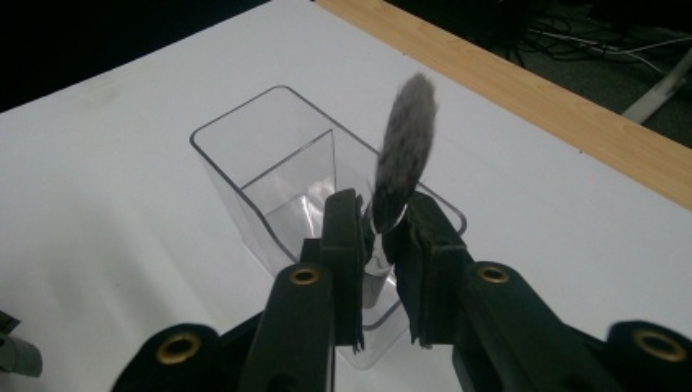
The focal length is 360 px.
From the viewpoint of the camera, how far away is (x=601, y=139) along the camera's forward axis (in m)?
0.335

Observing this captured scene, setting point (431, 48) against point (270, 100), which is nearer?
point (270, 100)

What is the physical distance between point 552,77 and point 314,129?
1.523 metres

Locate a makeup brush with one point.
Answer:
(405, 147)

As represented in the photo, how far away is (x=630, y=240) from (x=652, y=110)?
1388 millimetres

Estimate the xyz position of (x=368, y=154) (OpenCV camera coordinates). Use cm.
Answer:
(1.1, -2.0, 17.3)

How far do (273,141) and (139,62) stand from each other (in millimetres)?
275

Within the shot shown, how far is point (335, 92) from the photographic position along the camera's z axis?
35.3cm

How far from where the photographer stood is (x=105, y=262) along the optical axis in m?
0.250

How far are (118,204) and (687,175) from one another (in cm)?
47.9

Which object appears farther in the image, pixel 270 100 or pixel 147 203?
pixel 147 203

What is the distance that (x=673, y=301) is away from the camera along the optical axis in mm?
227

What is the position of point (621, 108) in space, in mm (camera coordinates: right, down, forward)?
(1015, -321, 1296)

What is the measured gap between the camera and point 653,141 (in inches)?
13.13

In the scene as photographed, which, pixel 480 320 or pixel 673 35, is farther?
pixel 673 35

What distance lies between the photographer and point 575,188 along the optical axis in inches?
10.97

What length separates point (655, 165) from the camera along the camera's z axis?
0.315 metres

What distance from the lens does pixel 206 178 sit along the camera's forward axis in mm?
292
